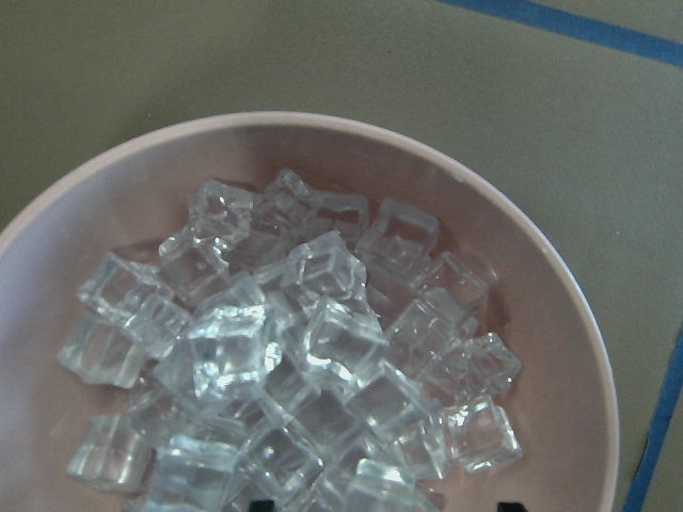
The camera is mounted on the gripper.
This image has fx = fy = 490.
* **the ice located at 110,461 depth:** 188 mm
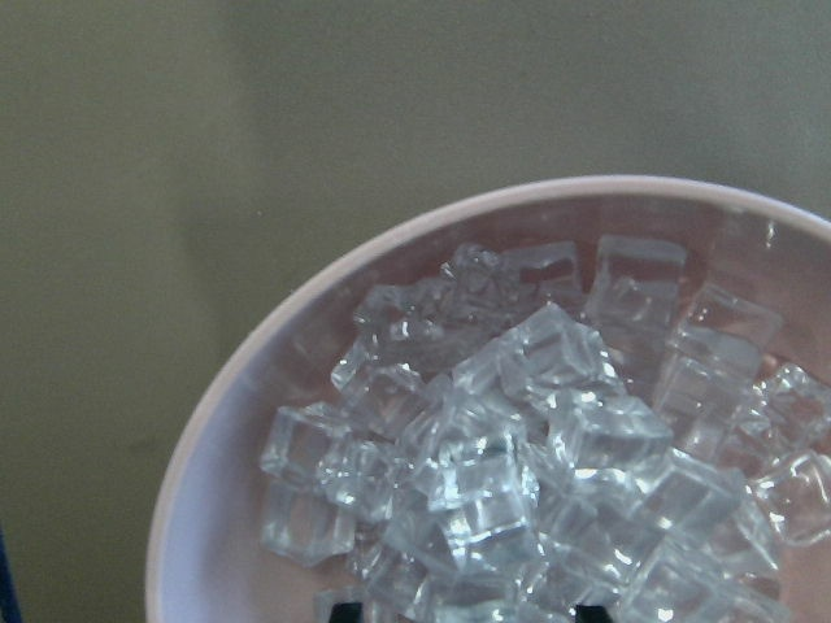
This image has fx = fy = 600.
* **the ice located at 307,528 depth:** 185 mm
